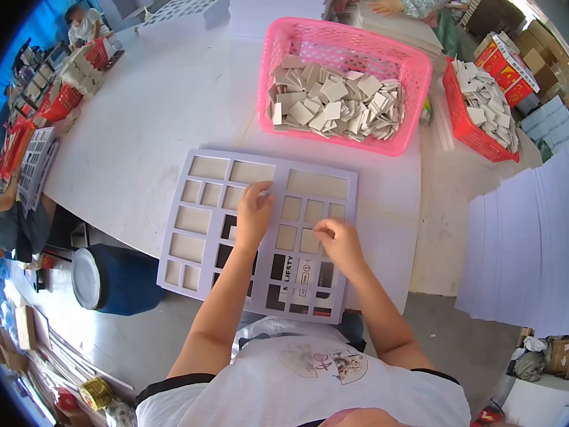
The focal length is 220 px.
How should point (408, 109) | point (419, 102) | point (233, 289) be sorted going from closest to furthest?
point (233, 289), point (419, 102), point (408, 109)

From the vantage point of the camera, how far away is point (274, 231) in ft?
1.541

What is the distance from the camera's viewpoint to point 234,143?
55.7cm

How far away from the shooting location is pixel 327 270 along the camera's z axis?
453 millimetres

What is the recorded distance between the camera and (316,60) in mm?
468

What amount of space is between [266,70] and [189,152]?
0.278 metres

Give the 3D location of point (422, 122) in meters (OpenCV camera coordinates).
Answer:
(0.451, -0.305, 0.576)

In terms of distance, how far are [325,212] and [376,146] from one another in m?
0.229

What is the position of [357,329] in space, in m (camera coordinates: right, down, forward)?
(0.183, 0.299, 0.481)

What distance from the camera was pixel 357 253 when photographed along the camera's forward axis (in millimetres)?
379

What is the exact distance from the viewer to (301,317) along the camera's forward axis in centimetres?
42.9

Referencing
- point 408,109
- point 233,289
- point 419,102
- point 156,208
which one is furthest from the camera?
point 156,208

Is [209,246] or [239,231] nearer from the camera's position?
[239,231]

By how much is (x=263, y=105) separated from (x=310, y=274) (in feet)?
1.321

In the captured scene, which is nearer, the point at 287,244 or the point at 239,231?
the point at 239,231

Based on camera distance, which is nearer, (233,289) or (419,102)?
(233,289)

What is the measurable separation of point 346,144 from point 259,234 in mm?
298

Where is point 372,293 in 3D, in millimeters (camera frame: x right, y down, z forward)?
(154, 143, 348)

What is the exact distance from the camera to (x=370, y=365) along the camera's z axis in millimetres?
238

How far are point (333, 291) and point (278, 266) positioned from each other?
13.0 centimetres

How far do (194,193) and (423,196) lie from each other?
2.045ft

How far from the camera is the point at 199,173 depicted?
0.504 meters

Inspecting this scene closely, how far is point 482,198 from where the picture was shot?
1.471 ft
